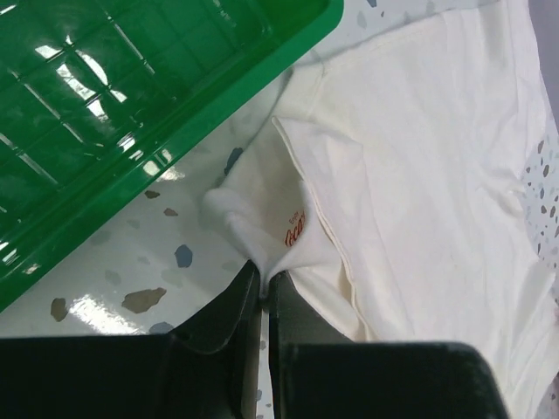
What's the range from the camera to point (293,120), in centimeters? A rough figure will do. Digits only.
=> 24
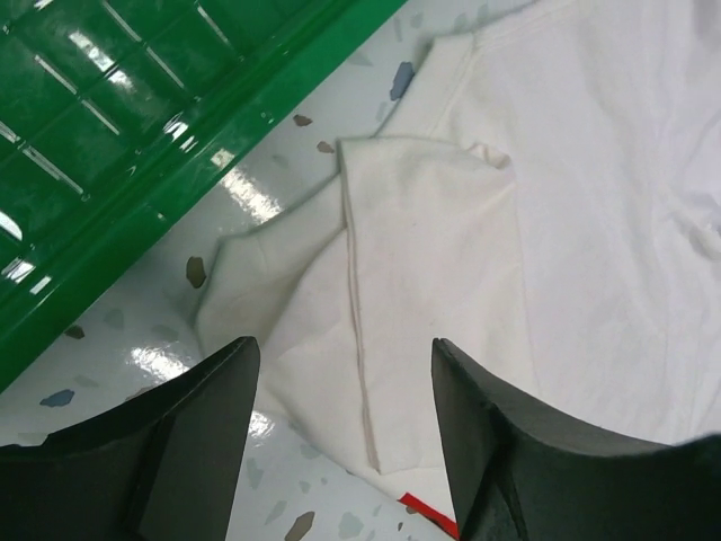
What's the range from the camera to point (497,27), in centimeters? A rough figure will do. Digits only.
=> 24
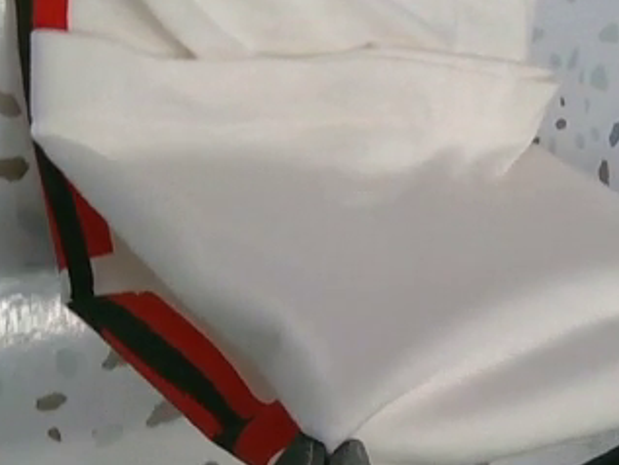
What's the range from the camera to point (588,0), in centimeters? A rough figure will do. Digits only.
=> 43
